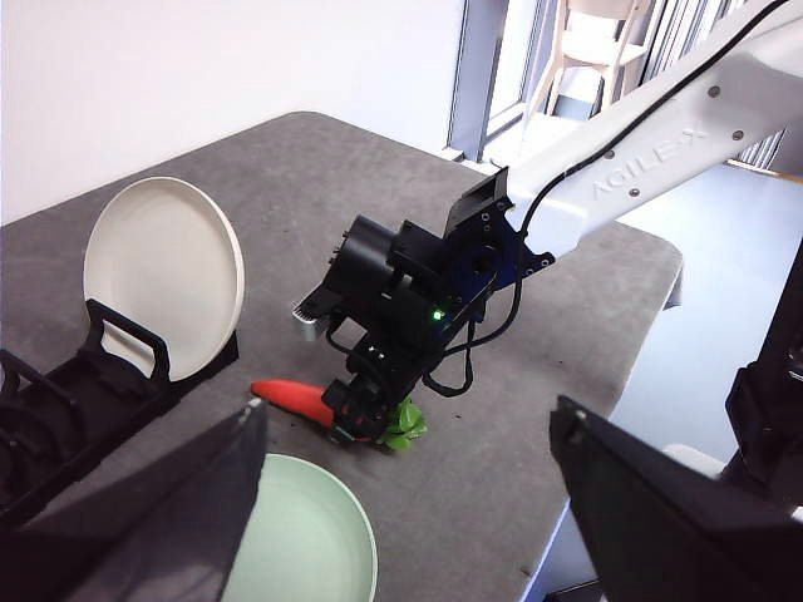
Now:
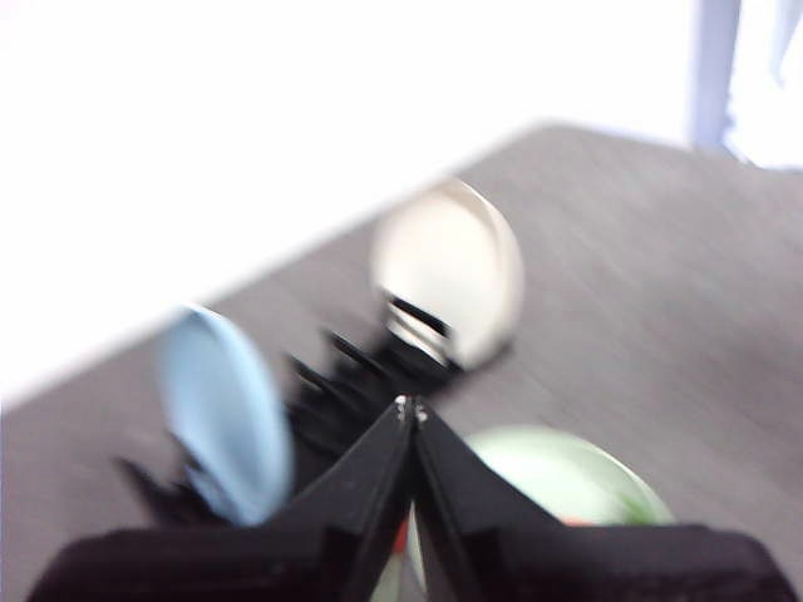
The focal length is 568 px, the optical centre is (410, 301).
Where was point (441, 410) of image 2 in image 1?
[150, 434]
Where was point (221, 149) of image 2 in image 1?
out of view
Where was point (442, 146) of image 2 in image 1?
[182, 117]
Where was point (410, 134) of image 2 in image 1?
[140, 100]
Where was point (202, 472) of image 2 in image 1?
out of view
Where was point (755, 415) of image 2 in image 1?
[463, 419]
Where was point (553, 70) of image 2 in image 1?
[311, 53]
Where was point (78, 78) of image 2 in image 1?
out of view
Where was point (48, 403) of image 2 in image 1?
out of view
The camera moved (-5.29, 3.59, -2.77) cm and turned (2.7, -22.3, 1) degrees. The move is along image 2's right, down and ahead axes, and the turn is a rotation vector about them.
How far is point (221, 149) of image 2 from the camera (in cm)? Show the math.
In image 1: out of view, so can't triangulate
Depth by eye ≈ 80.3 cm
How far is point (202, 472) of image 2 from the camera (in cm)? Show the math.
In image 1: out of view, so can't triangulate
Depth by eye ≈ 55.2 cm
